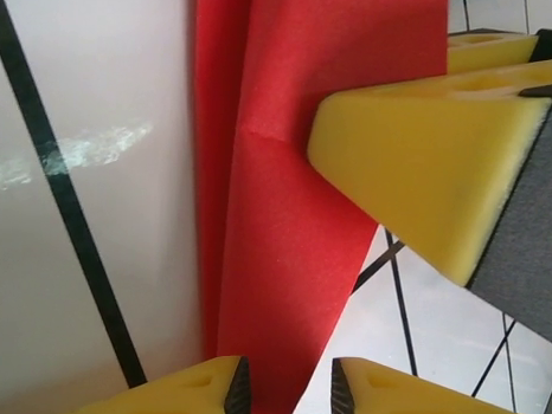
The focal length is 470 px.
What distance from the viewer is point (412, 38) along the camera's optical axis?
3.56 inches

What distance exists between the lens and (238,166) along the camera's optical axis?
97mm

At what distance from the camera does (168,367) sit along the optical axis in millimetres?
99

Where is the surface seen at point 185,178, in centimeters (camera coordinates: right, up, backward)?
(-1.9, 0.6, -10.1)

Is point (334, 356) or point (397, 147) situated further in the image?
point (334, 356)

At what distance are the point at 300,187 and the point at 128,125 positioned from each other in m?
0.036

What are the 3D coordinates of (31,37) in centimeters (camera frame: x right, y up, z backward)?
(-4.1, 2.8, -7.8)

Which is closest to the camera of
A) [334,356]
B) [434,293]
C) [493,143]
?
[493,143]

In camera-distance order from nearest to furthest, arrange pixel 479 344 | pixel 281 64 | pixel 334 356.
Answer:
1. pixel 281 64
2. pixel 334 356
3. pixel 479 344

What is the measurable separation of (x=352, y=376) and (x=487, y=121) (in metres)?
0.047

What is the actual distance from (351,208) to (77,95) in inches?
2.25

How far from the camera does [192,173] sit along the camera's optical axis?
0.103 meters

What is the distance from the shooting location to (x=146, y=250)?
9.5 cm

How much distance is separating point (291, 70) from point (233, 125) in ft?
0.074

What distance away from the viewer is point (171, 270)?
0.099 meters

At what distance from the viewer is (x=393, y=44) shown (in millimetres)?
91

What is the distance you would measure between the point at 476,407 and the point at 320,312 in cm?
3.9

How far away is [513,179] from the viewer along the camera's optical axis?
0.067 m

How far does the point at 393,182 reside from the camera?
8.1 centimetres

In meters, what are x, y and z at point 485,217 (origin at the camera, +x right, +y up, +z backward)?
(0.032, -0.002, -0.070)

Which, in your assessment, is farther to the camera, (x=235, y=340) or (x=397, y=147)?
(x=235, y=340)

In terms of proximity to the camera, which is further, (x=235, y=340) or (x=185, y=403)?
(x=235, y=340)

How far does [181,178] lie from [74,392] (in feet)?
0.150
